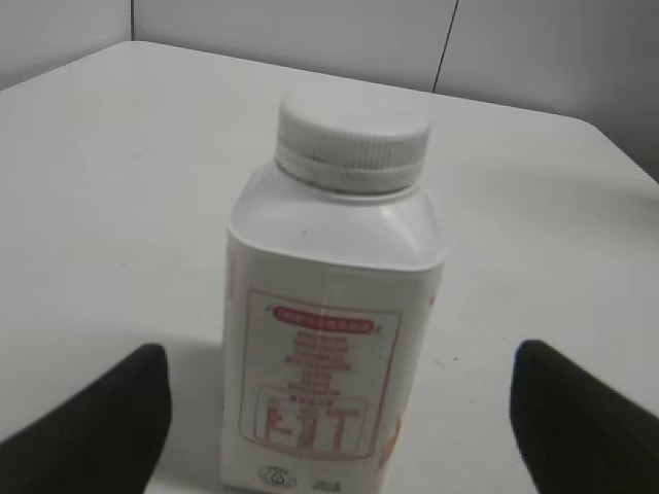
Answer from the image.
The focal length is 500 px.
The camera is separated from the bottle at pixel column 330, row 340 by 5.1 inches.
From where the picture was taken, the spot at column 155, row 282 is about 9.7 inches away.
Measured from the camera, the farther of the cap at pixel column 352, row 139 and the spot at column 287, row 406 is the spot at column 287, row 406.
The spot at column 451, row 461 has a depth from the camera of 7.4 inches.
